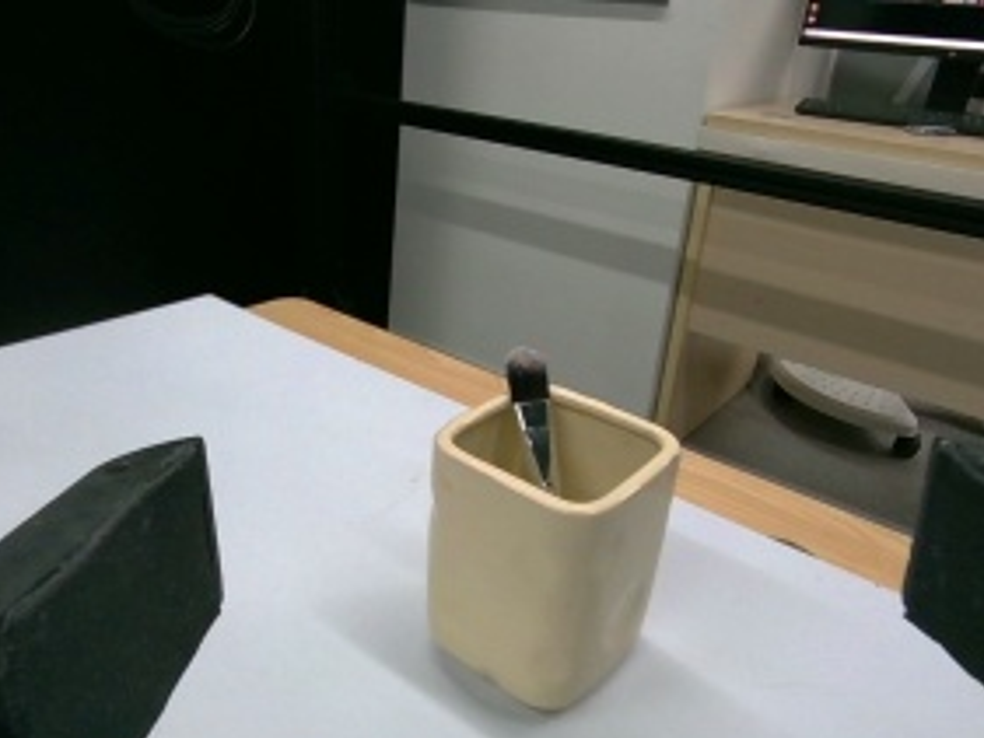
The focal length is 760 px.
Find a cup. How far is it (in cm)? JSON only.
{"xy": [551, 540], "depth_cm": 26.7}
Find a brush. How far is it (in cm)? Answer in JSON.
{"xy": [534, 421], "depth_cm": 32.9}
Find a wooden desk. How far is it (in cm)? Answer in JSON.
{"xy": [982, 264], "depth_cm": 120.3}
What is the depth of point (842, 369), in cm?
142.2
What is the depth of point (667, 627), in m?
0.366
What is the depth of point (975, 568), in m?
0.083
